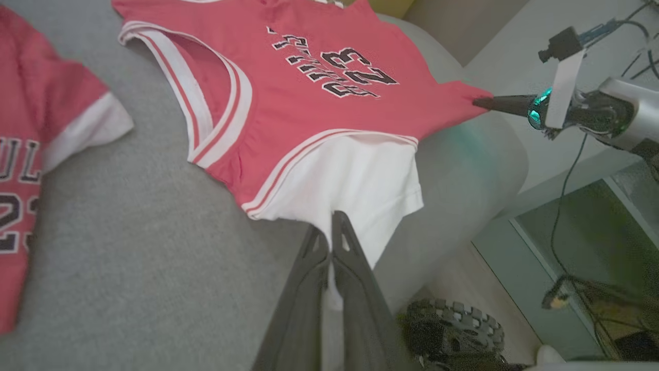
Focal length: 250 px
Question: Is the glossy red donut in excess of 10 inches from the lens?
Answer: I can't spot any glossy red donut.

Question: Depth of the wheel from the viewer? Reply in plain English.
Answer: About 17.3 inches.

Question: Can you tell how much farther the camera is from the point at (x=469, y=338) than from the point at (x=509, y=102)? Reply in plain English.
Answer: The point at (x=469, y=338) is 2.8 inches farther back.

